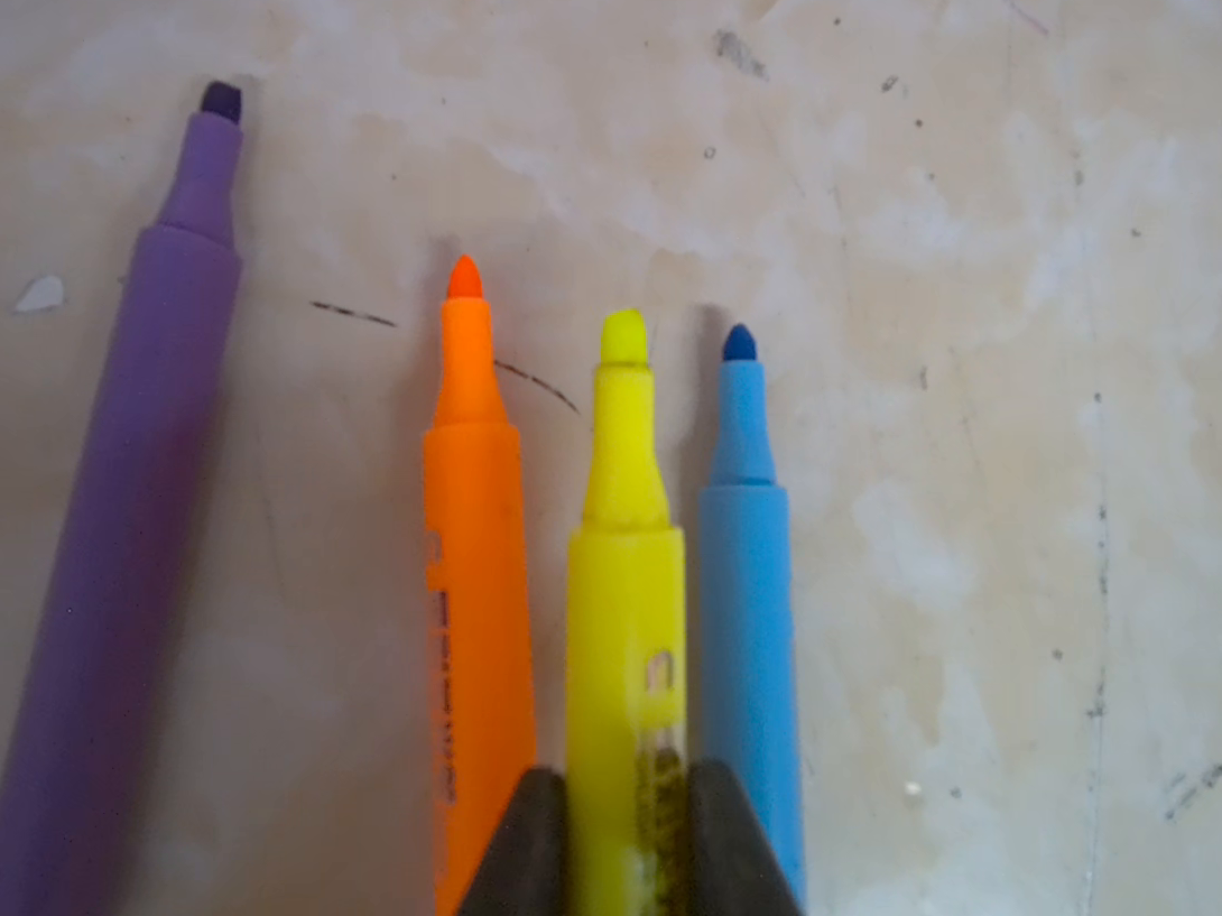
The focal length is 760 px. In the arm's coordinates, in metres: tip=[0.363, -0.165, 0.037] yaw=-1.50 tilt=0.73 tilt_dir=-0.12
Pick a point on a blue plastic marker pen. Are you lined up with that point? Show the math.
Blue plastic marker pen: at (746, 601)
Where the gripper would land, going straight down: (620, 807)
Offset right in the image: about 0.023 m
Offset up in the image: about 0.023 m
Image right, in the arm's axes = (cos(yaw), sin(yaw)) = (cos(-1.50), sin(-1.50)) = (0.071, -0.997)
Image up, in the arm's axes = (-sin(yaw), cos(yaw)) = (0.997, 0.071)
Move = offset right * image right + offset up * image up = 0.023 * (0.071, -0.997) + 0.023 * (0.997, 0.071) = (0.025, -0.021) m
New position = tip + move = (0.363, -0.165) + (0.025, -0.021) = (0.388, -0.186) m
Distance to move = sqrt(0.025^2 + (-0.021)^2) = 0.033 m
Lined up (within 0.02 m)? 0.033 >= 0.02, so no
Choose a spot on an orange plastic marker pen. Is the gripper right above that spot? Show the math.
Orange plastic marker pen: at (477, 553)
Where the gripper would land, going straight down: (620, 807)
Offset right in the image: about -0.019 m
Offset up in the image: about 0.029 m
Image right, in the arm's axes = (cos(yaw), sin(yaw)) = (cos(-1.50), sin(-1.50)) = (0.071, -0.997)
Image up, in the arm's axes = (-sin(yaw), cos(yaw)) = (0.997, 0.071)
Move = offset right * image right + offset up * image up = -0.019 * (0.071, -0.997) + 0.029 * (0.997, 0.071) = (0.028, 0.021) m
New position = tip + move = (0.363, -0.165) + (0.028, 0.021) = (0.391, -0.144) m
Distance to move = sqrt(0.028^2 + 0.021^2) = 0.035 m
Lined up (within 0.02 m)? 0.035 >= 0.02, so no
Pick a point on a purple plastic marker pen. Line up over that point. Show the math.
Purple plastic marker pen: at (116, 553)
Where the gripper would land, going straight down: (620, 807)
Offset right in the image: about -0.067 m
Offset up in the image: about 0.030 m
Image right, in the arm's axes = (cos(yaw), sin(yaw)) = (cos(-1.50), sin(-1.50)) = (0.071, -0.997)
Image up, in the arm's axes = (-sin(yaw), cos(yaw)) = (0.997, 0.071)
Move = offset right * image right + offset up * image up = -0.067 * (0.071, -0.997) + 0.030 * (0.997, 0.071) = (0.025, 0.069) m
New position = tip + move = (0.363, -0.165) + (0.025, 0.069) = (0.388, -0.096) m
Distance to move = sqrt(0.025^2 + 0.069^2) = 0.073 m
Lined up before moving (within 0.02 m)? 0.073 >= 0.02, so no
